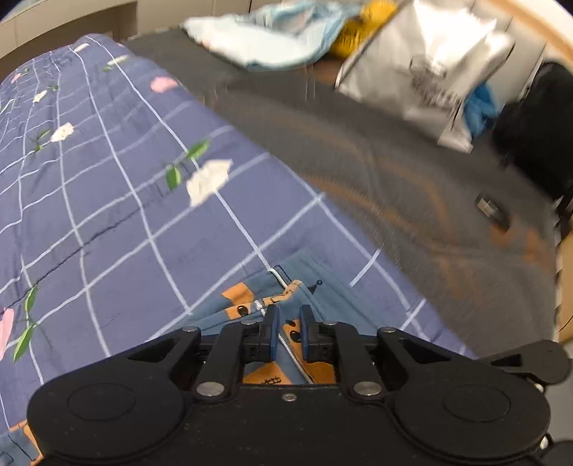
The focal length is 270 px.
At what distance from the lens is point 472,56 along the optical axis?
302 millimetres

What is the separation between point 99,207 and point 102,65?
1.401ft

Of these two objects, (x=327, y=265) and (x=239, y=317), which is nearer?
(x=239, y=317)

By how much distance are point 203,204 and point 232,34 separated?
0.68m

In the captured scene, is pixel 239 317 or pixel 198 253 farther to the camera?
pixel 198 253

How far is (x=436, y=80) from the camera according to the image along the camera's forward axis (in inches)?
14.00

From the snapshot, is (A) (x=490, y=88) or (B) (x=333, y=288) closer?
(B) (x=333, y=288)

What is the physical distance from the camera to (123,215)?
0.660ft

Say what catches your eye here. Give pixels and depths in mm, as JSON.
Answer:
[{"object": "pants", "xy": [250, 305], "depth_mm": 176}, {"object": "quilt", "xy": [107, 200], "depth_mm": 205}, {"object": "silver bag", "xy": [436, 72], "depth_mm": 342}, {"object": "light blue cloth", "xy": [279, 39], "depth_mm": 591}, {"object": "white drawstring", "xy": [282, 283], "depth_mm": 186}]

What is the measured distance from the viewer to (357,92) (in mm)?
477

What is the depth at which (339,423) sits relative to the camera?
5.0 cm

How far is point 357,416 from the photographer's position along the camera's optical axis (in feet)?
0.17

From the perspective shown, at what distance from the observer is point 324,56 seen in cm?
60.1

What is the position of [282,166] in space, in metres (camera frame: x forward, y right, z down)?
(0.236, -0.006, -0.074)

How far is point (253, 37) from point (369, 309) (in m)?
0.76

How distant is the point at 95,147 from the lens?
23.8cm

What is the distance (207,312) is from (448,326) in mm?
236

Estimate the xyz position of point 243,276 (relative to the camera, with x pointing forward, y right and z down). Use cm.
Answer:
(18.7, -3.3, 2.0)
